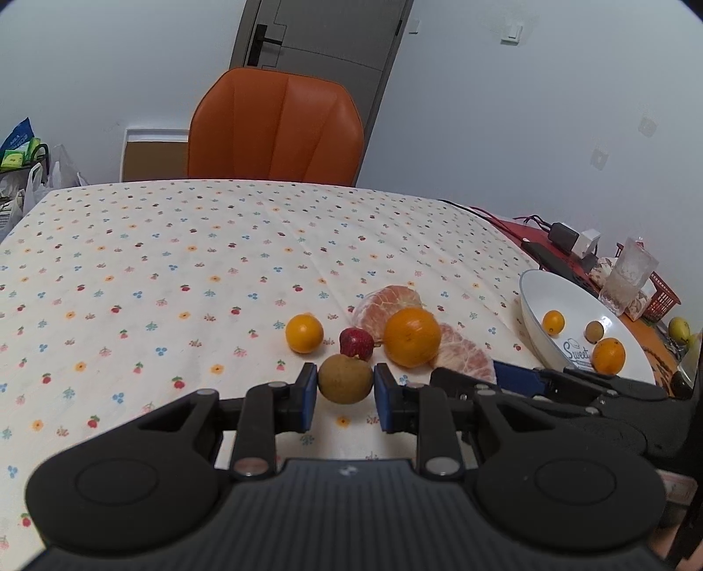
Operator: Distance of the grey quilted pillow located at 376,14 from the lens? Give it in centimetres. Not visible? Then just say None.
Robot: None
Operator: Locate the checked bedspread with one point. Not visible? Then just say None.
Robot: None
Operator: Point to the flowered cloth, then give the depth in centimetres. Not visible? Then just say None.
Robot: 176,264, 23.8 centimetres
Operator: Is a small brown longan visible?
Robot: Yes.
Operator: Give the pixel coordinates of the red hawthorn fruit. Not visible? Then just say None.
Robot: 356,343
